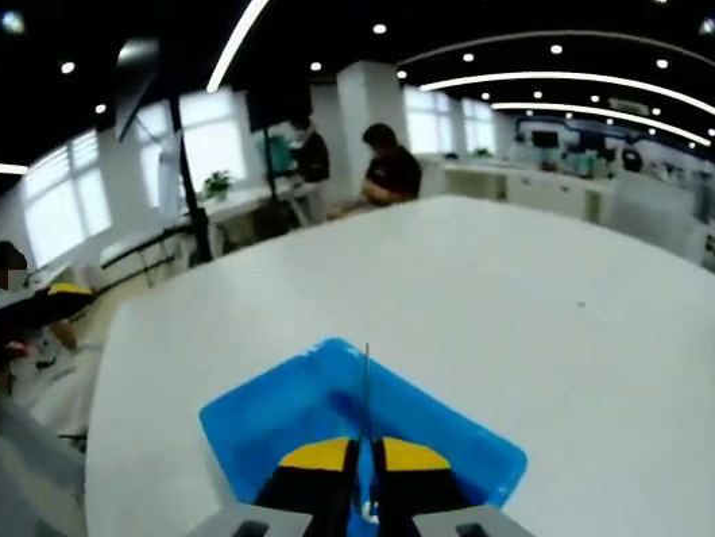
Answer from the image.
I'd like to know the distance between the container at x=279, y=420 and the point at x=567, y=418.
A: 400 millimeters
B: 690 millimeters
C: 232 millimeters
Answer: C
I'd like to know the distance between the point at x=455, y=130 and the point at x=568, y=375.
A: 8146 millimeters
B: 5606 millimeters
Answer: B
I'd like to know the distance between the point at x=547, y=369 and the point at x=313, y=189.
A: 1112 millimeters
B: 2026 millimeters
Answer: B
I'd like to know the distance between the point at x=441, y=184 and the point at x=556, y=178.
A: 486 millimeters
B: 312 millimeters
C: 1178 millimeters
D: 757 millimeters
Answer: C
